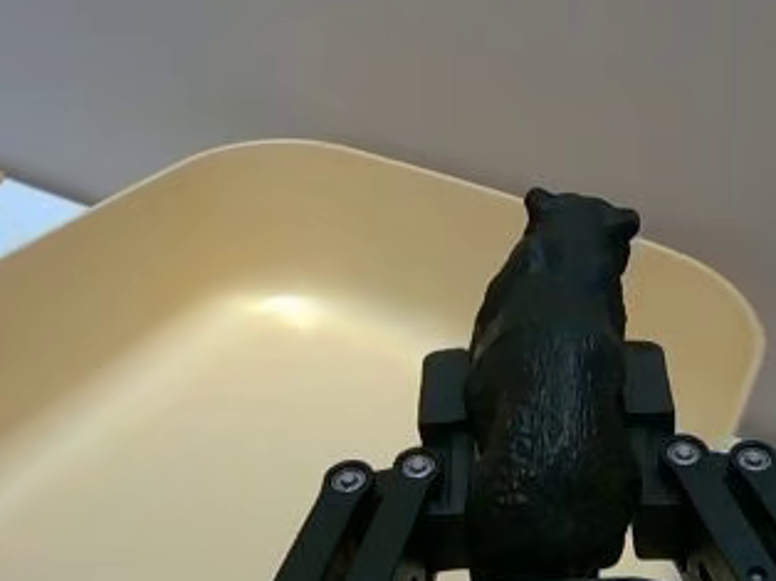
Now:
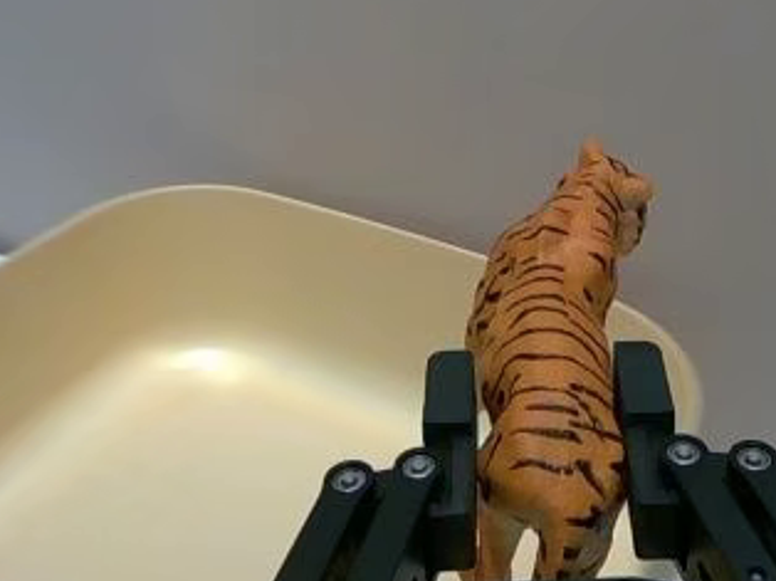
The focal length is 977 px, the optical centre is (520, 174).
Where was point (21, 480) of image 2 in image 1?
[111, 404]
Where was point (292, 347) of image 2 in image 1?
[363, 296]
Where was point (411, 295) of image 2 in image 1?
[479, 246]
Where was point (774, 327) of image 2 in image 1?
out of view
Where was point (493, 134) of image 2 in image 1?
[565, 92]
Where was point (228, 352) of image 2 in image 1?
[302, 299]
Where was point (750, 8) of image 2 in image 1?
out of view
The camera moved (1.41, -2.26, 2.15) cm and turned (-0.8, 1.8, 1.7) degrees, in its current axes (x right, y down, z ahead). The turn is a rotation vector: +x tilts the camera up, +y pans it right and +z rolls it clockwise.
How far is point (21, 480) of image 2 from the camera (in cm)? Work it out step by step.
In image 1: (111, 404)
Lens distortion: small
With the camera's turn undone = (111, 404) rotated by (0.8, -1.8, -1.7) degrees = (83, 405)
Shift in y = 405 − 480 = -75 px
Pixels from centre = 405 − 174 = 231 px
Depth = (focal length × move down − pixels from centre × move ahead) ÷ shift = (977 × (-2.26) − 231 × 2.15) ÷ (-75) = (-2208.02 − 496.65) ÷ (-75) = -2704.67 ÷ (-75) = 36.1 cm
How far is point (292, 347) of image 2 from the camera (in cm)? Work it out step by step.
In image 1: (363, 296)
Lens distortion: small
With the camera's turn undone = (363, 296) rotated by (0.8, -1.8, -1.7) degrees = (335, 288)
Shift in y = 288 − 347 = -59 px
Pixels from centre = 288 − 174 = 114 px
Depth = (focal length × move down − pixels from centre × move ahead) ÷ shift = (977 × (-2.26) − 114 × 2.15) ÷ (-59) = (-2208.02 − 245.1) ÷ (-59) = -2453.12 ÷ (-59) = 41.6 cm
